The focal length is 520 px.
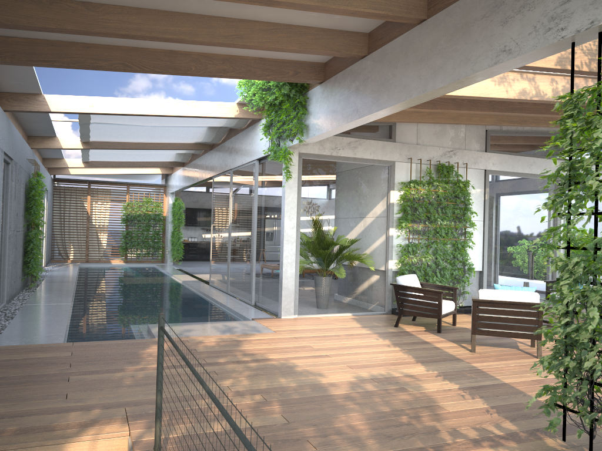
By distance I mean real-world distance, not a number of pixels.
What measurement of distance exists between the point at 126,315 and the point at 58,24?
5.18 meters

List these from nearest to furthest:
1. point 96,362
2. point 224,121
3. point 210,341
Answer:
point 96,362, point 210,341, point 224,121

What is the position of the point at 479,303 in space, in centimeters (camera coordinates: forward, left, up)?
(617, -211, -92)

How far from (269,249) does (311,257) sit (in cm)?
100

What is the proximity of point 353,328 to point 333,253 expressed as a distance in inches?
60.0

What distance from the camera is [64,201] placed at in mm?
19916

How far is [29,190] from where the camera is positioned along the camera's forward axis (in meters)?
10.7

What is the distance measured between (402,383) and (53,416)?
292 centimetres

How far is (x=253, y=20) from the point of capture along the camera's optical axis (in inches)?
214

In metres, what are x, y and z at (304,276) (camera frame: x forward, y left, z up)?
(8.44, -0.06, -0.82)

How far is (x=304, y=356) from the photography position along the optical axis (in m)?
5.75

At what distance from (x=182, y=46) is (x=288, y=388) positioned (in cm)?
409

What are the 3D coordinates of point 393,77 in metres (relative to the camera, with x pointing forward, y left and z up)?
(5.39, -0.96, 1.53)

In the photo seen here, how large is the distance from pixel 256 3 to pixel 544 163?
7943mm

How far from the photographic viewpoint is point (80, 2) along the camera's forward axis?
4.81 metres

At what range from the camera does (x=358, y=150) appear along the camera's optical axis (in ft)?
28.7

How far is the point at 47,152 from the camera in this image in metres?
14.6

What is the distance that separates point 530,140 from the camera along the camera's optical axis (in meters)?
10.3

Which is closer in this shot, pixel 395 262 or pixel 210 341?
pixel 210 341

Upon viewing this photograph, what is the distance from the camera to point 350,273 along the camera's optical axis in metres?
8.77

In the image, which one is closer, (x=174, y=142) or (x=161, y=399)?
(x=161, y=399)

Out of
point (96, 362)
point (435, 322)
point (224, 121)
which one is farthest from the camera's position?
point (224, 121)

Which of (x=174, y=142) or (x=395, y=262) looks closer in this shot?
(x=395, y=262)
